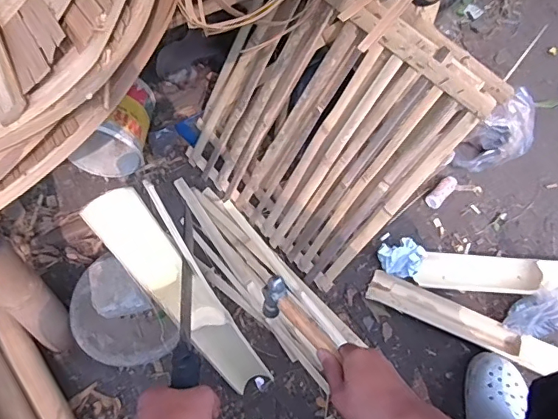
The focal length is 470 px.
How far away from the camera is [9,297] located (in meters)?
0.737

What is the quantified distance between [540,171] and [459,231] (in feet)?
0.914

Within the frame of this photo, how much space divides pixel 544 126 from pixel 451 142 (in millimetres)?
559

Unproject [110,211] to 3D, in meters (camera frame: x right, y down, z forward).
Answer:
(-0.196, 0.002, 0.549)

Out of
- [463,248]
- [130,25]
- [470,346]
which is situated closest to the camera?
[130,25]

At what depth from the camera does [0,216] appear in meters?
1.057

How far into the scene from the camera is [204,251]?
40.51 inches

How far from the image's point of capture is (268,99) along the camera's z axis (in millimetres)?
972

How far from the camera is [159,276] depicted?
634 millimetres

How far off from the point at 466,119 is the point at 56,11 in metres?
0.605

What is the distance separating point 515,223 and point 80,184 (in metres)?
1.020

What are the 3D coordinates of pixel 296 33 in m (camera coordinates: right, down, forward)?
(0.033, -0.340, 0.900)

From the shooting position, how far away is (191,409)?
447 mm

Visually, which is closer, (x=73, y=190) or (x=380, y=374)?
(x=380, y=374)

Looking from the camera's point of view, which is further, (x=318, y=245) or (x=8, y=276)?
(x=318, y=245)

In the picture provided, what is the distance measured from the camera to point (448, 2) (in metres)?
1.238

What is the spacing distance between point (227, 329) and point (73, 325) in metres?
0.349

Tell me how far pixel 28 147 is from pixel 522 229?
1026 mm

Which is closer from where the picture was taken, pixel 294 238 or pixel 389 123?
pixel 389 123

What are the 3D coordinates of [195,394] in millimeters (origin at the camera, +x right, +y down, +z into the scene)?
(-82, 182, 462)

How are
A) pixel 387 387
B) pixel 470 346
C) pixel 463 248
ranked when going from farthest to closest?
pixel 463 248 → pixel 470 346 → pixel 387 387

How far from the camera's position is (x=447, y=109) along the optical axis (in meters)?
0.768

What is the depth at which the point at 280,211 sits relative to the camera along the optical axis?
102.2cm
